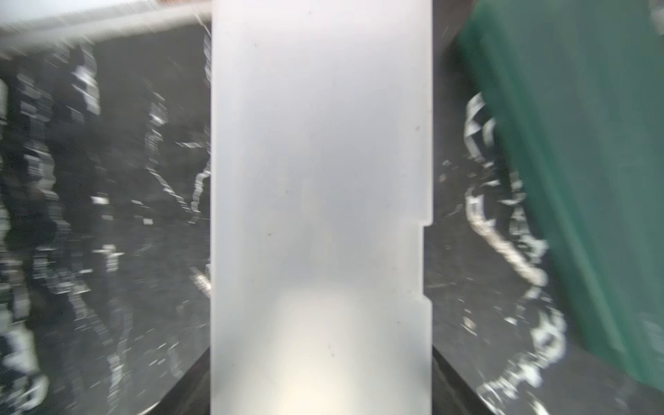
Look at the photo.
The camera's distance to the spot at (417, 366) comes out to 7.1 centimeters.
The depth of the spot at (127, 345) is 14.8 centimeters.
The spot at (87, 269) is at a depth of 15.0 centimeters.
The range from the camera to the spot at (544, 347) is 13.6 centimeters.
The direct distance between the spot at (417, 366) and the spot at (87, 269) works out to 19.7 centimeters.
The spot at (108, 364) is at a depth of 14.8 centimeters.
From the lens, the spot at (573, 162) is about 12.1 centimeters away.
